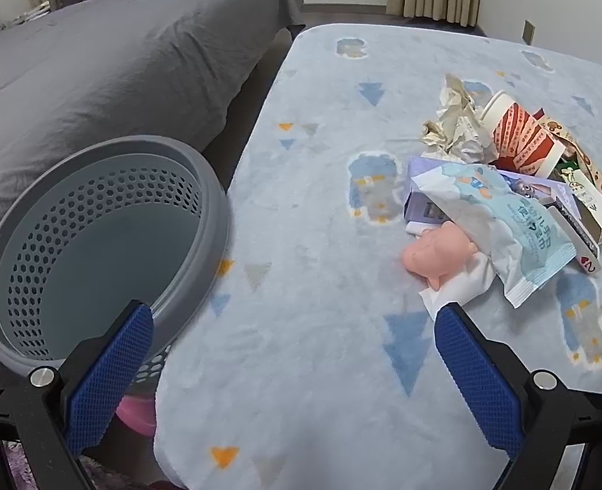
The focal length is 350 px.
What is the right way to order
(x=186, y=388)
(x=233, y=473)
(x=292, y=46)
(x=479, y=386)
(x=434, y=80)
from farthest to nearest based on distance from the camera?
(x=292, y=46) → (x=434, y=80) → (x=186, y=388) → (x=233, y=473) → (x=479, y=386)

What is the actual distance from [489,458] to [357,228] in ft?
0.633

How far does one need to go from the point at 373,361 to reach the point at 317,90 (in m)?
0.322

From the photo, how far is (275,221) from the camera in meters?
0.279

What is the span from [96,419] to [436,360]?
193mm

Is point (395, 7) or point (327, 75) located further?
point (395, 7)

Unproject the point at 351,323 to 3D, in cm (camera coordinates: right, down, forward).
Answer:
(3.2, 5.1, 22.4)

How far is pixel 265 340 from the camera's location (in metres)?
0.220

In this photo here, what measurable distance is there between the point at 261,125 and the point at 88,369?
329 mm

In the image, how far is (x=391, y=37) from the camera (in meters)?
0.500

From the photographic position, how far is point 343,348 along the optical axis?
0.214 metres

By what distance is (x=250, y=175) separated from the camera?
312 mm

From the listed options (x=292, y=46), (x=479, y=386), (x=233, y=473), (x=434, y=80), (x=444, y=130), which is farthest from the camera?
(x=292, y=46)

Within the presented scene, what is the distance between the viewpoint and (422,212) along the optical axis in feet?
0.840

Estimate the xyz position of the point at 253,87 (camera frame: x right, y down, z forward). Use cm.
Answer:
(-19.7, -64.2, 133.9)

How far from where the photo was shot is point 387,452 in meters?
0.173

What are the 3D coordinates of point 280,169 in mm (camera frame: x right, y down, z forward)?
(-18, -68, 314)

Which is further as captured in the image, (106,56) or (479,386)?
(106,56)

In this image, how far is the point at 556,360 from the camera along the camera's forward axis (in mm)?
189

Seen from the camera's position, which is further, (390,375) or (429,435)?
(390,375)

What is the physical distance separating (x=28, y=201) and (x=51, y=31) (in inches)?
39.70

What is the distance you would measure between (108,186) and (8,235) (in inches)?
5.43

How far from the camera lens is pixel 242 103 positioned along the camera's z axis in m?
1.257
